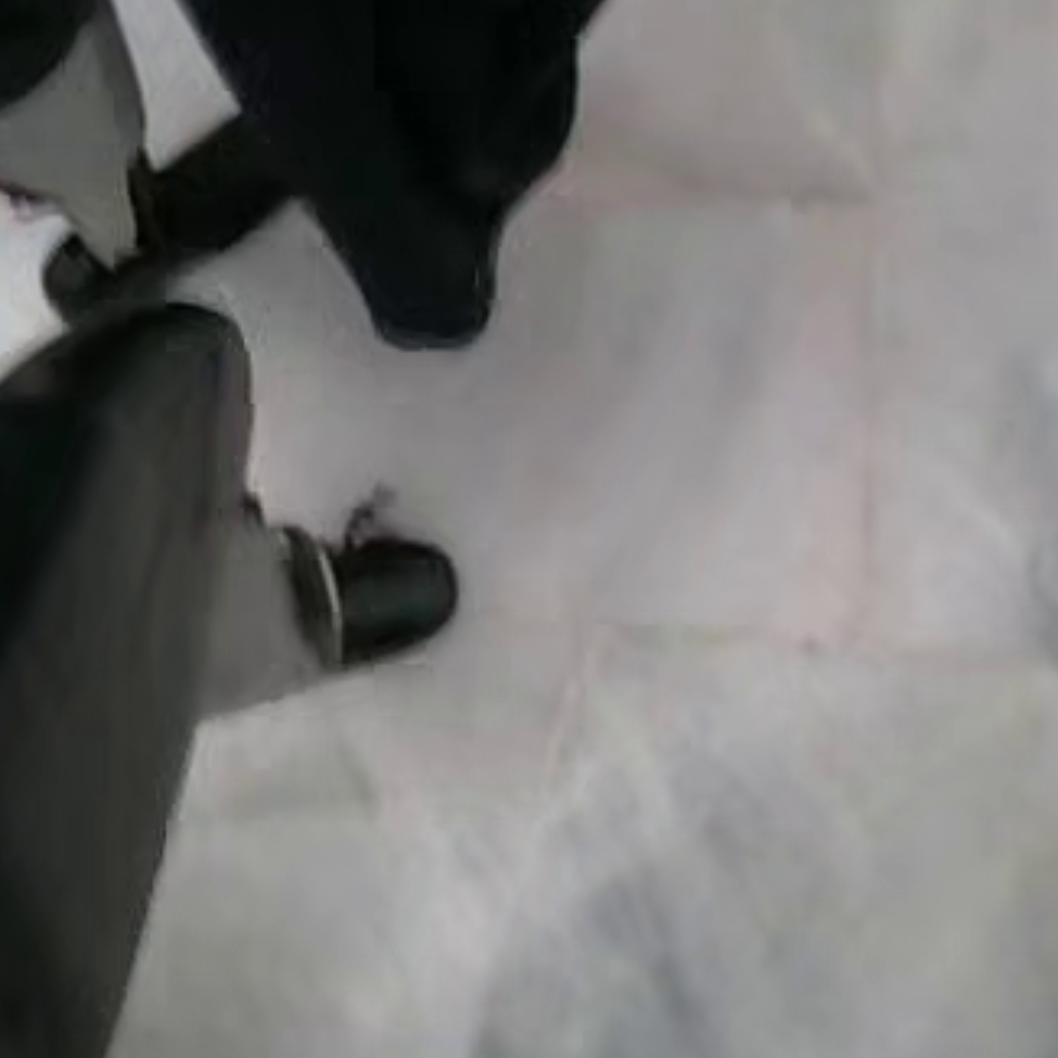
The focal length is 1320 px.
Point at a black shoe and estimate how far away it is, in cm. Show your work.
Position in the image: (375, 597)
Endpoints: (371, 538), (371, 662)
Size in the image = 662 - 538 = 124 px
Actual size ~ 6.7 cm
Depth = focal length * actual size / size in the image = 1320 * 6.7 / 124 = 71.3 cm
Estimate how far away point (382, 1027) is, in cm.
72.1
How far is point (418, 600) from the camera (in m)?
0.720
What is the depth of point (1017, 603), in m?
0.753
